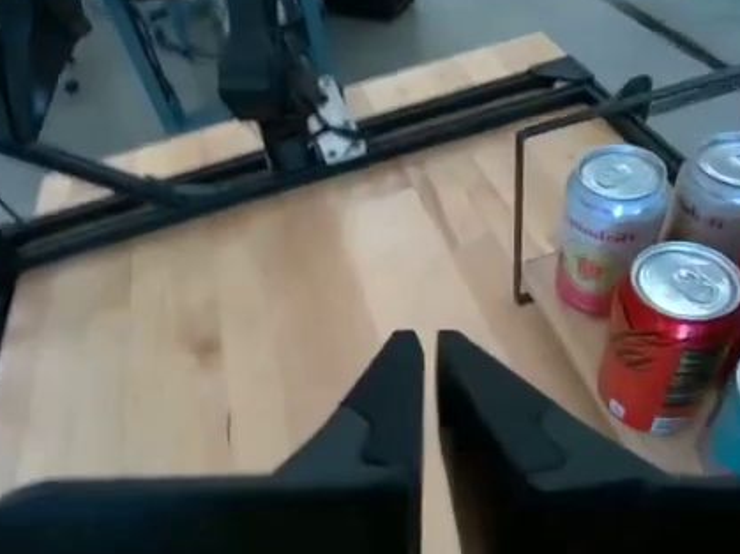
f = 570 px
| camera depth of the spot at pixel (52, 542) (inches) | 1.5 |
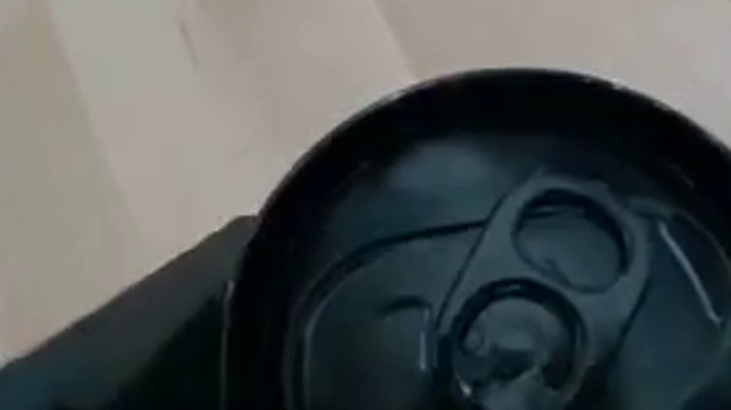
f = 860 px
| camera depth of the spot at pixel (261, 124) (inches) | 10.2 |
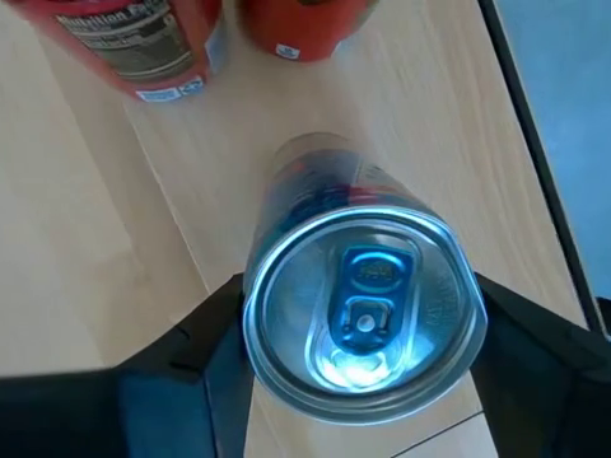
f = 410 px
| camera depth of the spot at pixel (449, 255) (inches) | 3.4 |
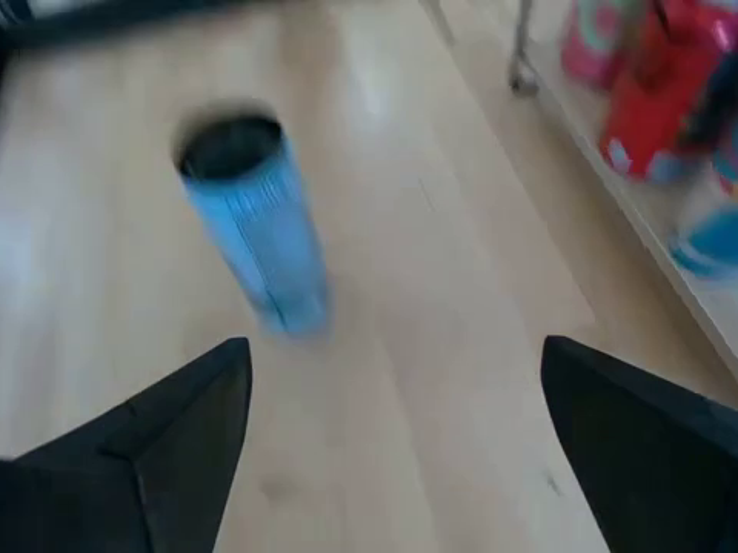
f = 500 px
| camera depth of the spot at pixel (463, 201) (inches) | 15.6 |
